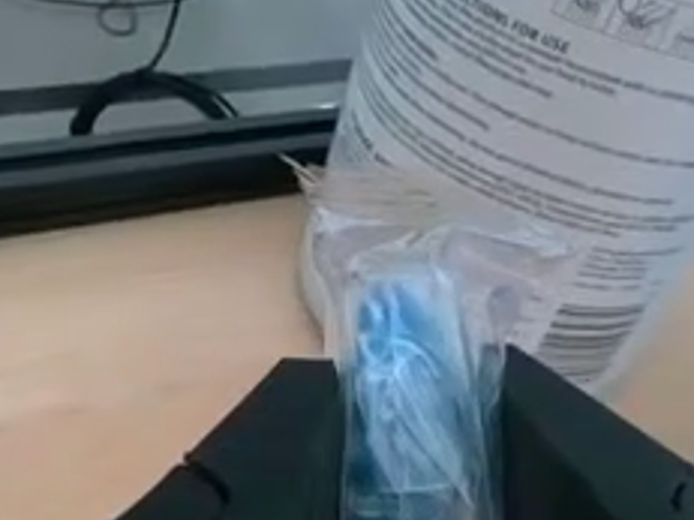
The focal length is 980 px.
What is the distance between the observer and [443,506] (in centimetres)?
9.6

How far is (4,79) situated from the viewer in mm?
1581

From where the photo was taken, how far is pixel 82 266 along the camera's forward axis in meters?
0.286

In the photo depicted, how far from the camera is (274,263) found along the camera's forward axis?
304 mm

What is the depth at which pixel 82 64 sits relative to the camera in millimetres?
1651

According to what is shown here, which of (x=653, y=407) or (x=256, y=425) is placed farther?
(x=653, y=407)

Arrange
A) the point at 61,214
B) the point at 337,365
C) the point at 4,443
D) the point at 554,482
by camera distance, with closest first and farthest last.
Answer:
1. the point at 554,482
2. the point at 337,365
3. the point at 4,443
4. the point at 61,214

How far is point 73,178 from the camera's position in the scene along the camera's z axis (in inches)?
11.33

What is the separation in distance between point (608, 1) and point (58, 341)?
0.169 metres

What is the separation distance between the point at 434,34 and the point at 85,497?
0.449 ft

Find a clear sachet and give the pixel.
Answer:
[407,395]

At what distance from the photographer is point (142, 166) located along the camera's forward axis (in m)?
0.298

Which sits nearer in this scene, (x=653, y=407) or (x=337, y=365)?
(x=337, y=365)

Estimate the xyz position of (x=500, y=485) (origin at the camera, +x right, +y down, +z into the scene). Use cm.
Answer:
(1.4, 2.1, 9.3)

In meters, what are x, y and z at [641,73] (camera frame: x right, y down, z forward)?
(0.058, -0.037, 0.191)

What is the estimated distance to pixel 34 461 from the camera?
240 millimetres

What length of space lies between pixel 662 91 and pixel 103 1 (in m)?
1.753

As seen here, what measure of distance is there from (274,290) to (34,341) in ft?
0.235
